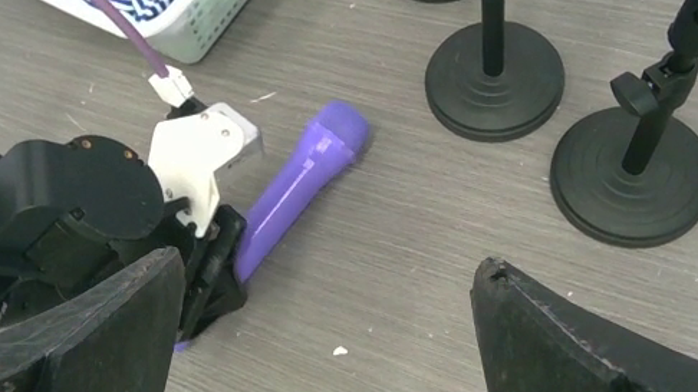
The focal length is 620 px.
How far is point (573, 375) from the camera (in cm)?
8.6
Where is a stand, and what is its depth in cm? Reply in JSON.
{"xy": [494, 75], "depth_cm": 49.9}
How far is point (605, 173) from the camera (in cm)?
45.1
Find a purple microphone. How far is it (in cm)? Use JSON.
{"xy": [333, 140], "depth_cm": 47.6}
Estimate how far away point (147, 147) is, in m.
0.57
